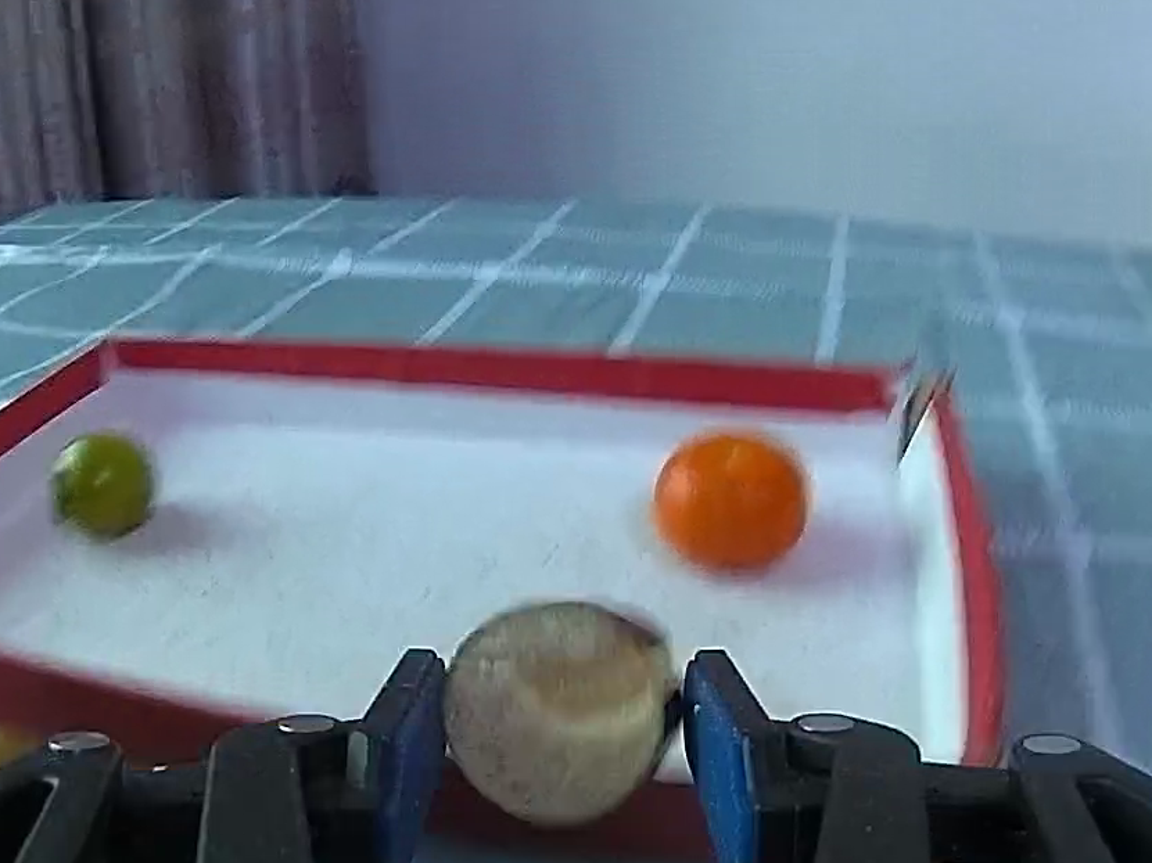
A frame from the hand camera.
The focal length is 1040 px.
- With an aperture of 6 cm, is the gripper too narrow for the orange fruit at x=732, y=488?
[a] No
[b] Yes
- a
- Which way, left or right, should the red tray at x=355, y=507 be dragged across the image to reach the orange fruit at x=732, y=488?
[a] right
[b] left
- a
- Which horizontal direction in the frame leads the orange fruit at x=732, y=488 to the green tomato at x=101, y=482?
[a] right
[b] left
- b
